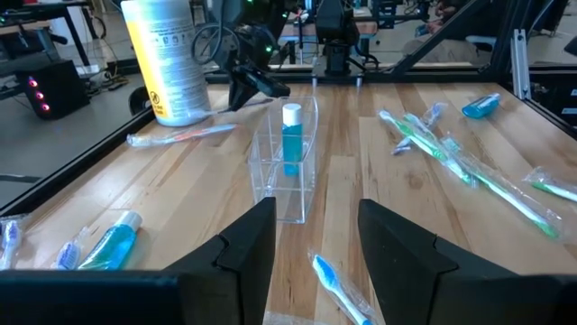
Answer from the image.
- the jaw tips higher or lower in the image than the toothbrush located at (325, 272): Higher.
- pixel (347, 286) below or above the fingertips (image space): Below.
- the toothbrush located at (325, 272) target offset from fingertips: Right by 1.9 centimeters, down by 11.4 centimeters, forward by 10.5 centimeters.
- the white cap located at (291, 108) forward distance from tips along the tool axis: 26.4 centimeters.
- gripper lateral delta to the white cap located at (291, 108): Left by 1.0 centimeters.
